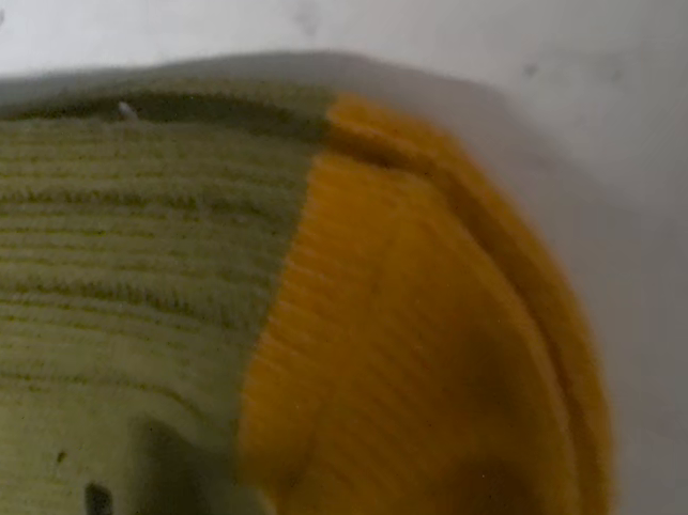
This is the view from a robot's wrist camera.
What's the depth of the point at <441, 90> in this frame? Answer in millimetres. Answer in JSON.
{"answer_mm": 87}
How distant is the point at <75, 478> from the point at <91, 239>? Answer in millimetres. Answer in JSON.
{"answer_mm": 36}
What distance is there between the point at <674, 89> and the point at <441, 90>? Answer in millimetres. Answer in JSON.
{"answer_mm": 24}
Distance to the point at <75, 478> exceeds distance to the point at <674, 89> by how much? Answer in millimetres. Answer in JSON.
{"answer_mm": 22}
